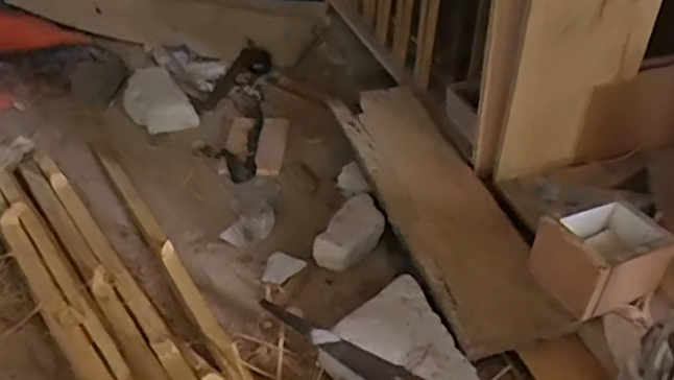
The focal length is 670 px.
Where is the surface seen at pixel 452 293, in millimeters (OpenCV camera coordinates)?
(170, 153, 983)

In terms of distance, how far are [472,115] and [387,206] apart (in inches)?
9.83

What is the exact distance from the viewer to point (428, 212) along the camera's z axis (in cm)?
109.3

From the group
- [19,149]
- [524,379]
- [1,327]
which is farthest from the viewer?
[19,149]

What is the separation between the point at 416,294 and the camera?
981 millimetres

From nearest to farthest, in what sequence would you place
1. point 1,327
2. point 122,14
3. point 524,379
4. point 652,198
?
point 524,379
point 1,327
point 652,198
point 122,14

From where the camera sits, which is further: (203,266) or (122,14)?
(122,14)

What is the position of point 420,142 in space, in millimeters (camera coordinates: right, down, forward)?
(158, -89, 1257)

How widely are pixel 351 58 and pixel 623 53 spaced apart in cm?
65.2

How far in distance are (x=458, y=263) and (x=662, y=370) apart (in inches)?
22.86

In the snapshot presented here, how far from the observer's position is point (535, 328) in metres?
0.960

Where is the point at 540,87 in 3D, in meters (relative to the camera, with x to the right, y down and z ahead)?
(0.398, -0.200, 1.302)

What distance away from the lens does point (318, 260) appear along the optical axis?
1132 millimetres

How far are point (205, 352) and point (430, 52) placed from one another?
0.747 metres

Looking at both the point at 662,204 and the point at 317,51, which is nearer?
the point at 662,204

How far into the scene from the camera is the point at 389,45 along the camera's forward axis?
1.524 meters

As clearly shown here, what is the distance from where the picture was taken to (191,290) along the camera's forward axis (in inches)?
42.38

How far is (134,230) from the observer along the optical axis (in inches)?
47.74

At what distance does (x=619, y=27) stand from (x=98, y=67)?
1184 millimetres

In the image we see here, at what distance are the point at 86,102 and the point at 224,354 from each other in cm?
86.0

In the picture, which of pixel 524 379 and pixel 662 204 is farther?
pixel 662 204

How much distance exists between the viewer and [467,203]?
3.593ft

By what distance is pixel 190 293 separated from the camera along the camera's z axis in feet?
3.518
